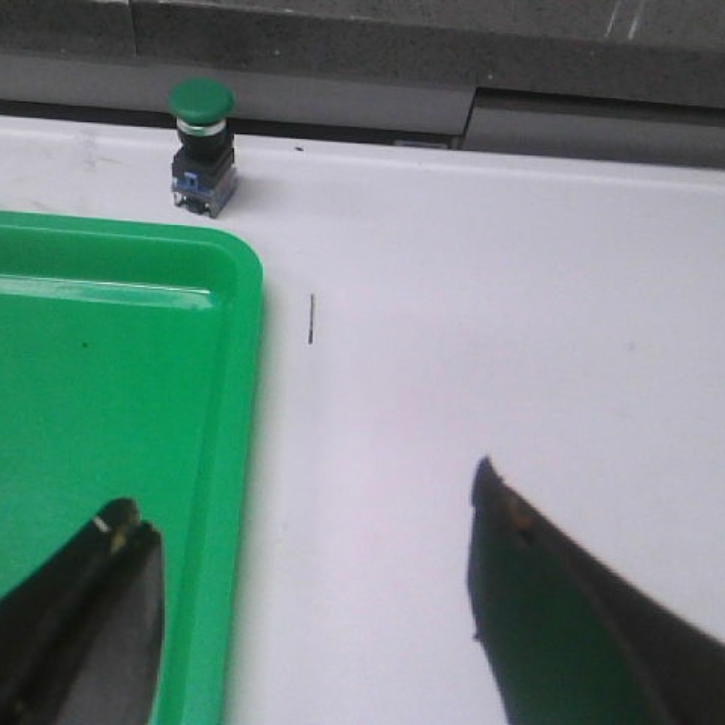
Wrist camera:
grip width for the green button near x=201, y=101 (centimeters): 4
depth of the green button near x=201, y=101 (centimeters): 42
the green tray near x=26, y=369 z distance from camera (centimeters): 39
